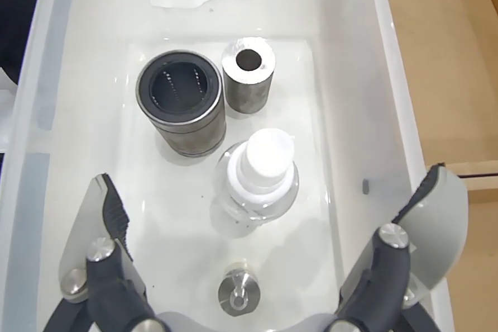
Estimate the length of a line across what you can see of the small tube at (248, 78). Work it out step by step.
Actual span ≈ 5.9 cm
Endpoints: (248, 37), (248, 113)
Apparent span = 113 - 37 = 76 px
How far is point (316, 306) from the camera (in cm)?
19.6
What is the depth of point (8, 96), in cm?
46.1
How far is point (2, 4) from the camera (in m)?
0.364
